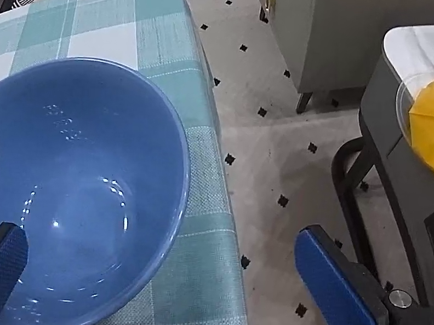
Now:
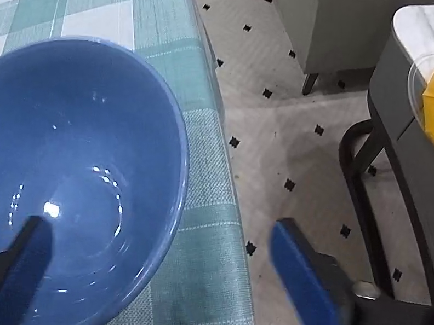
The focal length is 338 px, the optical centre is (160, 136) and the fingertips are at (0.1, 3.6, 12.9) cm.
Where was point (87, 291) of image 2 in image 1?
[92, 290]
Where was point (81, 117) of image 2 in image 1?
[88, 133]
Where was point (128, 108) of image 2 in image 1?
[133, 124]
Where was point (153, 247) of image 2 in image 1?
[154, 252]
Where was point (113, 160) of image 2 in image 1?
[119, 172]
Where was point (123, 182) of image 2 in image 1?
[128, 192]
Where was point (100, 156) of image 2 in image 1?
[106, 169]
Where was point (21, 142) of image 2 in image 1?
[30, 155]
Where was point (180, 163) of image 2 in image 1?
[182, 175]
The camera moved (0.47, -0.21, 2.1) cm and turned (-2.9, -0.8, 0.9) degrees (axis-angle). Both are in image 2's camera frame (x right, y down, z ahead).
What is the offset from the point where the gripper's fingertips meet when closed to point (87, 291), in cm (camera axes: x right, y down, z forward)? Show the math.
In image 1: (92, 290)
Lens distortion: significant, but it mostly cancels in the depth
Corrected for the turn = (92, 290) rotated by (2.9, 0.8, -0.9) degrees = (101, 270)
Disparity in y = 270 - 291 = -21 px
Pixels from centre = 270 - 136 = 134 px
Depth = (focal length * move down - pixels from centre * move ahead) / disparity = (338 * (-0.21) - 134 * 2.1) / (-21) = (-70.98 - 281.4) / (-21) = -352.38 / (-21) = 16.8 cm
Right of the camera ≈ -4.0 cm
Down from the camera ≈ 8.5 cm
Offset = (right, down, depth) - fingertips = (-4.0, 8.5, 16.8) - (0.1, 3.6, 12.9) = (-4.1, 4.9, 3.9) cm
Between the fingers? no
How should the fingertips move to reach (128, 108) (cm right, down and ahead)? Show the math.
In image 1: (133, 124)
Lens distortion: small
Corrected for the turn = (133, 124) rotated by (2.9, 0.8, -0.9) degrees = (137, 107)
Disparity in x = 137 - 128 = 9 px, too small to triangulate
Depth ≈ 18.0 cm
Right of the camera = (x - centre x) * depth / focal length = (128 - 160) * 18.0 / 338 = -1.7 cm
Down from the camera = (y - centre y) * depth / focal length = (108 - 136) * 18.0 / 338 = -1.5 cm
Offset = (right, down, depth) - fingertips = (-1.7, -1.5, 18.0) - (0.1, 3.6, 12.9) = (-1.8, -5.1, 5.1) cm
Between the fingers? no
